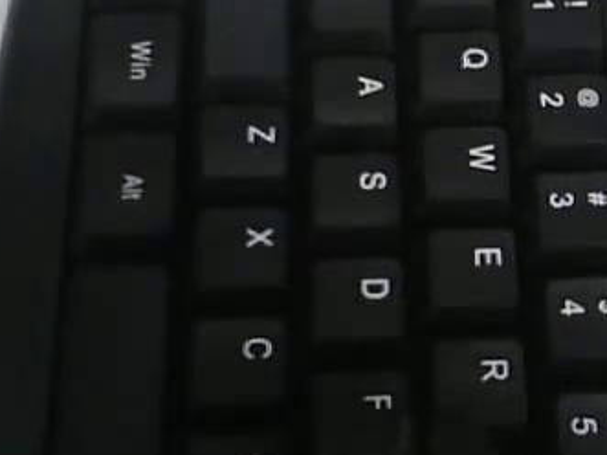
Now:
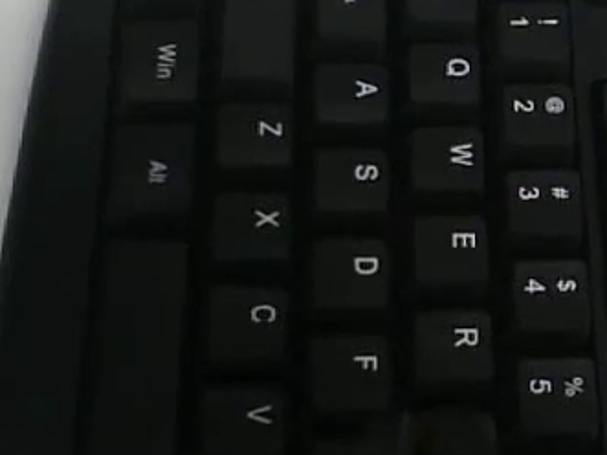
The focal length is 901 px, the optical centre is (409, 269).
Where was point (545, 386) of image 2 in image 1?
[589, 425]
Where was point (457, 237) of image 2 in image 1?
[480, 253]
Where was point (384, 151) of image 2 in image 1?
[392, 156]
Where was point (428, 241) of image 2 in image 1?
[446, 258]
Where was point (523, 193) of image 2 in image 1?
[555, 200]
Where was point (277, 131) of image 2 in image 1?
[270, 136]
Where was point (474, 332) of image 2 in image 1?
[503, 364]
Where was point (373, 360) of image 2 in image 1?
[386, 399]
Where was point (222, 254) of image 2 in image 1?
[208, 280]
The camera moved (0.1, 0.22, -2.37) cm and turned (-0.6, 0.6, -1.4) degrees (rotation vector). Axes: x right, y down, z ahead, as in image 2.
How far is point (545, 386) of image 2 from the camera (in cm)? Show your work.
In image 1: (589, 425)
Lens distortion: small
Corrected for the turn = (589, 425) rotated by (0.6, -0.6, 1.4) degrees = (575, 419)
Parallax in y = 419 - 386 = 33 px
Pixels from centre = 419 - 269 = 150 px
Depth = (focal length · move down - pixels from centre · move ahead) / parallax = (901 · 0.22 - 150 · (-2.37)) / 33 = (198.22 - (-355.5)) / 33 = 553.72 / 33 = 16.8 cm
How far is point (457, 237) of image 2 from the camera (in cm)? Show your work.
In image 1: (480, 253)
Lens distortion: small
Corrected for the turn = (480, 253) rotated by (0.6, -0.6, 1.4) degrees = (471, 245)
Parallax in x = 471 - 457 = 14 px
Pixels from centre = 471 - 409 = 62 px
Depth = (focal length · move right - pixels from centre · move ahead) / parallax = (901 · 0.1 - 62 · (-2.37)) / 14 = (90.1 - (-146.94)) / 14 = 237.04 / 14 = 16.9 cm
